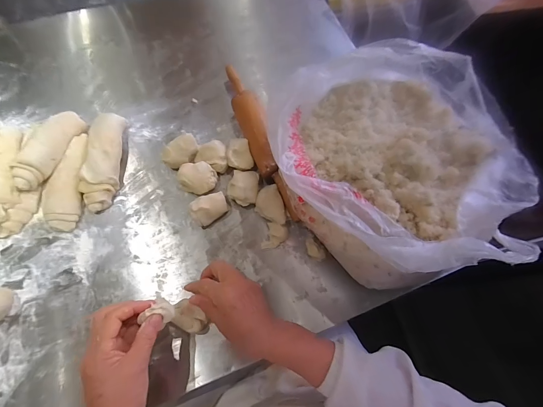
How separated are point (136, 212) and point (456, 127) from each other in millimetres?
508

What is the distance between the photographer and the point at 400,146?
1.228ft

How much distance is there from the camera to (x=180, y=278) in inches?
17.10

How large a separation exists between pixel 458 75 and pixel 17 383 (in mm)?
701

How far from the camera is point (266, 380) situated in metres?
0.455

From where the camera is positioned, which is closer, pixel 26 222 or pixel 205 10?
pixel 26 222

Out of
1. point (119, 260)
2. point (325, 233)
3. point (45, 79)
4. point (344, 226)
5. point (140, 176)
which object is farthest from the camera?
point (45, 79)

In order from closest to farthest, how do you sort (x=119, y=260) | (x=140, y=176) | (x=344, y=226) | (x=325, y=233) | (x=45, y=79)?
1. (x=344, y=226)
2. (x=325, y=233)
3. (x=119, y=260)
4. (x=140, y=176)
5. (x=45, y=79)

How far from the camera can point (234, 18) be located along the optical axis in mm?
639

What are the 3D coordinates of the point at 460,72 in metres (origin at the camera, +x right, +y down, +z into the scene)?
(0.232, -0.161, 0.344)

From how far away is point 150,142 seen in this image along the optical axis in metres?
0.517

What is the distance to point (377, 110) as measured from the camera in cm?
43.6

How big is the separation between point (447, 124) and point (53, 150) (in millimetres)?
612

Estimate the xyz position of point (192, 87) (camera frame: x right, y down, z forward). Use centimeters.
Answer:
(-16.2, -23.7, 57.1)

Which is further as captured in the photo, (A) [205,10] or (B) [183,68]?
(A) [205,10]

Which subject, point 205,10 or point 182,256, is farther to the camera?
point 205,10

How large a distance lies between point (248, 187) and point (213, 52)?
0.344 meters

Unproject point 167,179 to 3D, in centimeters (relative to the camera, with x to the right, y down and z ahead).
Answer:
(-18.3, -4.2, 49.2)

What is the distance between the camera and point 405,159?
0.368 m

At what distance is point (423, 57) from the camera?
35.2cm

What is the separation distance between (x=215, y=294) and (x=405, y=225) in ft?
0.817

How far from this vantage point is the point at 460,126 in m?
0.392

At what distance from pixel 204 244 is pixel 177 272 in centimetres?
5.9
